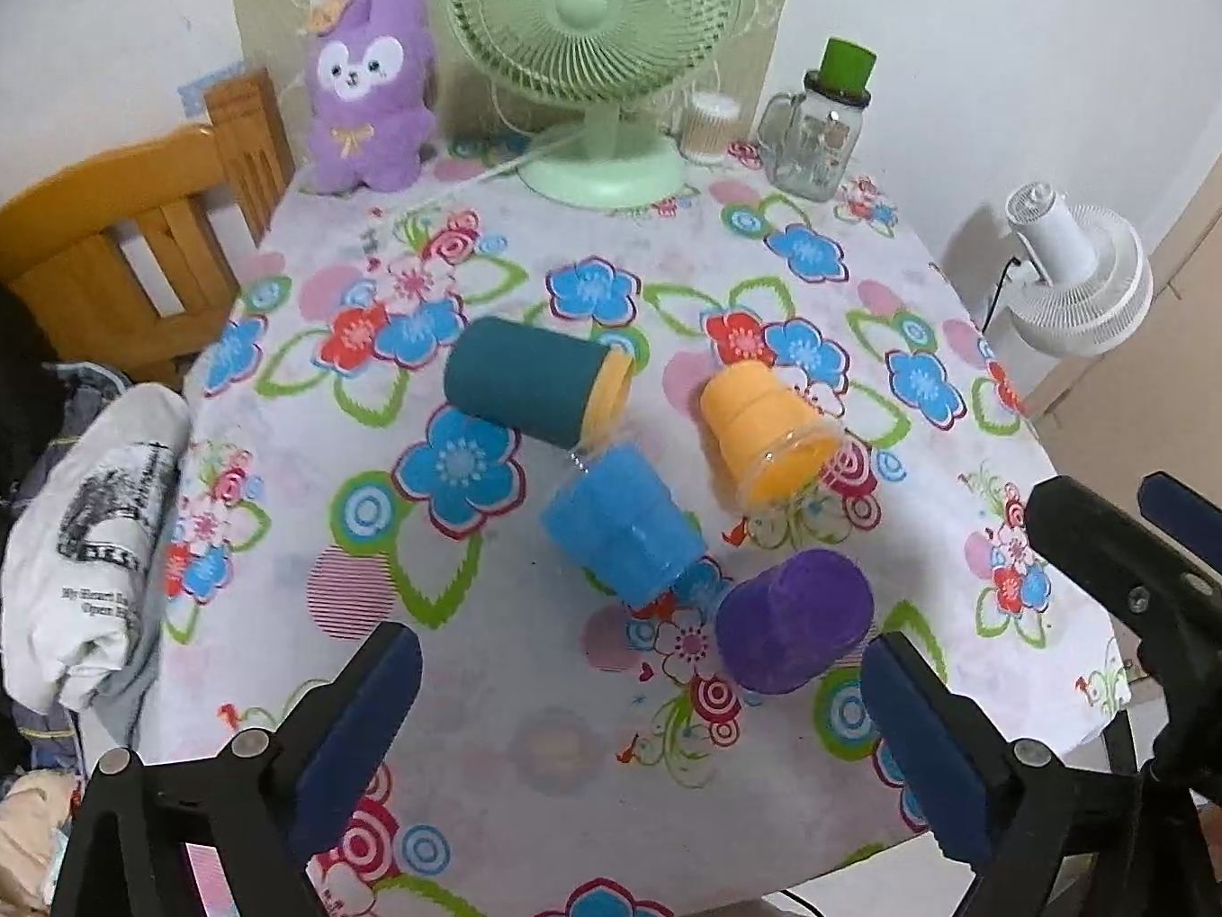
Which way would a fan aimed from the purple plush toy at the green fan at x=629, y=21 push the air, left or right as seen by the camera? -> Right.
Calling sorted(objects, key=lambda o: o.y) on pixel coordinates with y pointing down, which is last, the orange cup at x=774, y=439 or the purple plush toy? -> The orange cup.
If you slide a card upward over the picture from the bottom, which of the green fan at x=629, y=21 or the blue cup at x=619, y=525 disappears sooner? -> The blue cup.
Sorting items by how far they are from the camera, closest first, does the green fan at x=629, y=21 come after the white fan at x=1083, y=289? -> No.
Suppose a depth-based mist overlay is applied to the picture. Which of the white fan at x=1083, y=289 or the green fan at x=629, y=21 would be hidden more by the mist? -> The white fan.
Suppose someone pokes the purple plush toy so it slides left in the picture; does it go toward the centre or away from the centre of the frame? -> Away from the centre.
